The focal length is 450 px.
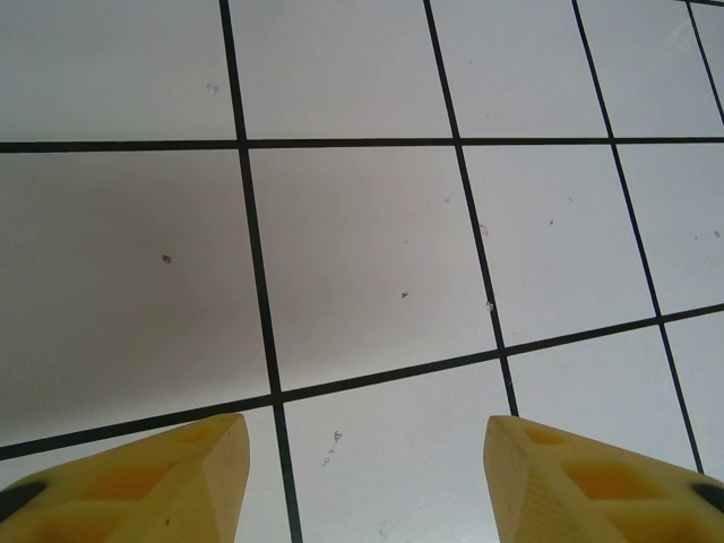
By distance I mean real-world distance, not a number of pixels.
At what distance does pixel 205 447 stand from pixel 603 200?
0.23 metres

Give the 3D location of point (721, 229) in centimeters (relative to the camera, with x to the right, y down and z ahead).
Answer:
(21.2, -2.7, 26.0)

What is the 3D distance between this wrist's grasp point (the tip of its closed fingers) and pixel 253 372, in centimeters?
8.0

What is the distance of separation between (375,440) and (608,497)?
0.363 ft

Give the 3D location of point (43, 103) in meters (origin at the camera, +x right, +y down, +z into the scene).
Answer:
(-0.113, -0.061, 0.158)

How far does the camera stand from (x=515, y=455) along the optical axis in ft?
0.25

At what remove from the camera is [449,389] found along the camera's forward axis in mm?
186

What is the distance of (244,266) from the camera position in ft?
0.55

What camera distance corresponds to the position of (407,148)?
20.2 cm

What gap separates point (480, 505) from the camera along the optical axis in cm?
18.0

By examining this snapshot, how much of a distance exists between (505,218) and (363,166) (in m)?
0.07

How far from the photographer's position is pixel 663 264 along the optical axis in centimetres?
23.9

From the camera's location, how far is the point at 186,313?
0.522 ft

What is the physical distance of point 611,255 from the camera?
22.9 centimetres

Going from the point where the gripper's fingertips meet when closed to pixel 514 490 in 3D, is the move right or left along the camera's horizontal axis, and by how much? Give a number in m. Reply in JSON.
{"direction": "right", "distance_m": 0.026}

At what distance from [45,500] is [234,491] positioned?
0.108 feet

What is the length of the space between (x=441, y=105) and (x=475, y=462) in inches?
6.33

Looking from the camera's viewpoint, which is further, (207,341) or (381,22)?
(381,22)

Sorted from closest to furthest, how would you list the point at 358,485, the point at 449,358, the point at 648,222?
the point at 358,485 < the point at 449,358 < the point at 648,222

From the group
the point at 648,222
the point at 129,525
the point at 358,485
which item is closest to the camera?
the point at 129,525

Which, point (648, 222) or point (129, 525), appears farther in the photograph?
point (648, 222)

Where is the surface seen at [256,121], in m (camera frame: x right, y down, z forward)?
(-0.042, -0.062, 0.182)

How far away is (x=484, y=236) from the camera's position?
0.21m

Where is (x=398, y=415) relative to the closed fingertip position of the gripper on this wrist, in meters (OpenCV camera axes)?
(0.014, 0.022, 0.083)

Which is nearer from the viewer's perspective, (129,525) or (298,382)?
(129,525)

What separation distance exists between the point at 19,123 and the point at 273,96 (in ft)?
0.30

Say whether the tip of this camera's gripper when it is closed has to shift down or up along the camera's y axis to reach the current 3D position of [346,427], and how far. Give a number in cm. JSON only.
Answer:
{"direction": "down", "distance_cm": 2.4}
